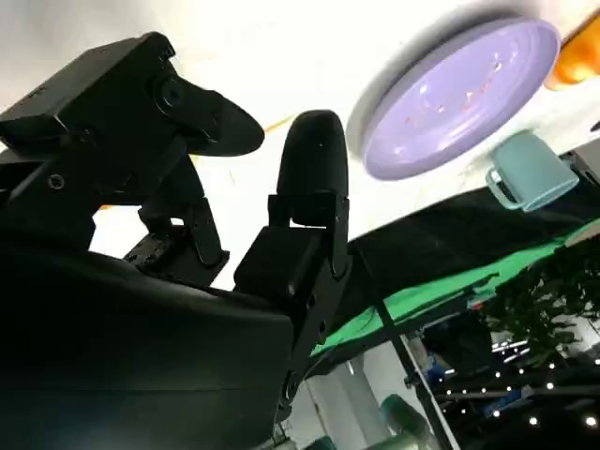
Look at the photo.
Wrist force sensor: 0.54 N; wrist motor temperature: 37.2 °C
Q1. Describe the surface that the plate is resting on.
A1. The plate is on a white tabletop.

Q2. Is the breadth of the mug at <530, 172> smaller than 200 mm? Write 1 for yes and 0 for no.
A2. 1

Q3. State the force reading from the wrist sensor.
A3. 0.54 N

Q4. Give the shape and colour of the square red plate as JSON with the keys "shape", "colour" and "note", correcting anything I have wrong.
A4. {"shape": "round", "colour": "light purple", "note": "The plate is not square or red."}

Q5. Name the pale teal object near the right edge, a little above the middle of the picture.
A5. It is a mug.

